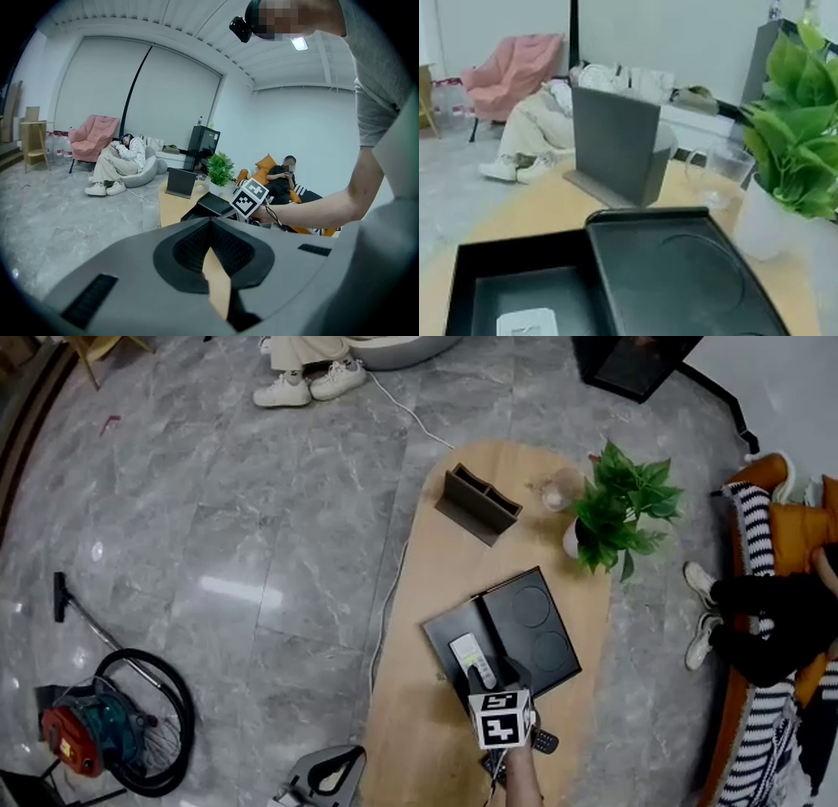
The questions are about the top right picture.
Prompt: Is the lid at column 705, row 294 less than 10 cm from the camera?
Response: Nope.

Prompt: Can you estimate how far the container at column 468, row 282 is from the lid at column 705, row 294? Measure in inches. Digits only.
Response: 8

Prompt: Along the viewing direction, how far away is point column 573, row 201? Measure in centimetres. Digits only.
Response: 35

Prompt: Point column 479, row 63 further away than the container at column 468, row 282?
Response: Yep.

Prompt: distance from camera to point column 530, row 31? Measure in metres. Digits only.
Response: 1.89

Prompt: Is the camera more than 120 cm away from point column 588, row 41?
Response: Yep.

